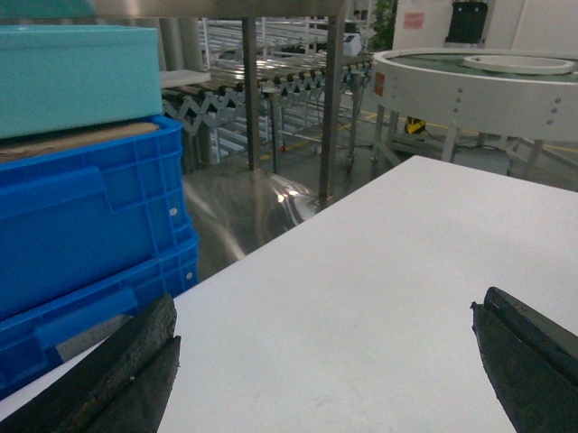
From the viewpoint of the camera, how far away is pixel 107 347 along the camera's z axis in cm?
7.6

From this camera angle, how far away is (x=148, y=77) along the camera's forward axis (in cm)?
45.0

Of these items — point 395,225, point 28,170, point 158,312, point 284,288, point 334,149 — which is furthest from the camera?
point 334,149

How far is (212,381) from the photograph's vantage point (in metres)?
0.365

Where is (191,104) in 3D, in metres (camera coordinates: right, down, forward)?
(-0.432, -0.491, 1.484)

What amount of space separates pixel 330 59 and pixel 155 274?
876 mm

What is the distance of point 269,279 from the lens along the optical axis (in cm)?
51.0

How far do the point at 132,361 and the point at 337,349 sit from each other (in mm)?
352

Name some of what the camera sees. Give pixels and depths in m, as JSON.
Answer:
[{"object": "teal tub", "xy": [72, 76], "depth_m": 0.400}]

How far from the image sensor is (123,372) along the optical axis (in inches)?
2.86

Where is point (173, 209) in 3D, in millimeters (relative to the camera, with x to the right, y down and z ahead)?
(-159, -19, 471)

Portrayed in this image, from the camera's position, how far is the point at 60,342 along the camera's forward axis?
406 millimetres

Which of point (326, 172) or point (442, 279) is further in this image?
point (326, 172)

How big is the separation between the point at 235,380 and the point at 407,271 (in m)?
0.290

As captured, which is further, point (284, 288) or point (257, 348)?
point (284, 288)

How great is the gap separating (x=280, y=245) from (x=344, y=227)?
0.124 meters

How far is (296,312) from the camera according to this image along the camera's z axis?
453 mm

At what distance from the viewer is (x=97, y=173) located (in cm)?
37.1
